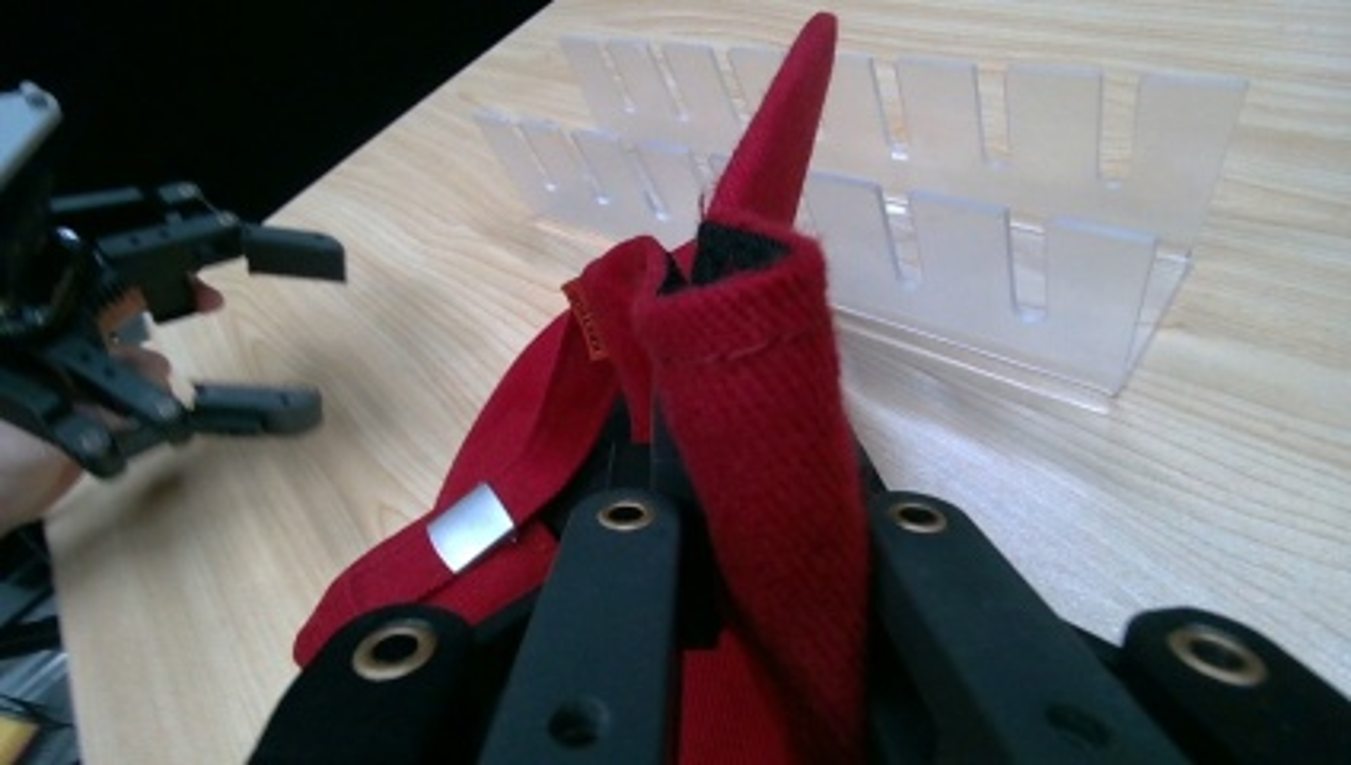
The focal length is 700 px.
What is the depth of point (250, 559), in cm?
29.9
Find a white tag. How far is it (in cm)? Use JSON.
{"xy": [476, 527], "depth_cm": 22.0}
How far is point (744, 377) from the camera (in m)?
0.07
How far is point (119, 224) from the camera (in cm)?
26.8
